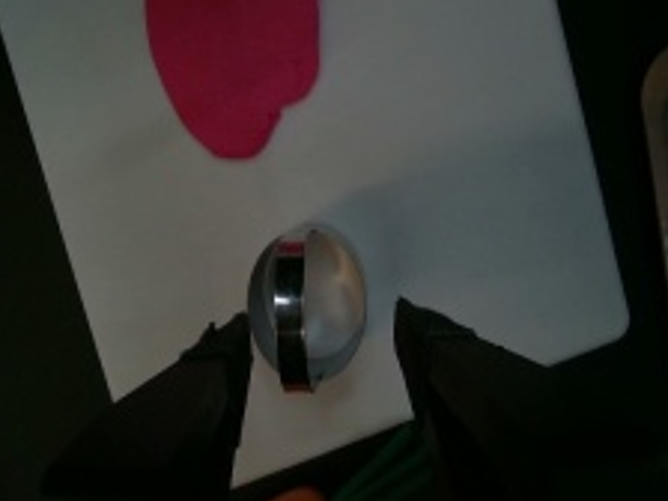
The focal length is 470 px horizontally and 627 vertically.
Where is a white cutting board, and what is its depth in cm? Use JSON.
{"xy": [439, 129], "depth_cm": 23.5}
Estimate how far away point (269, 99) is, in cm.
24.5
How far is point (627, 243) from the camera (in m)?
0.23
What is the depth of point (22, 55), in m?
0.27
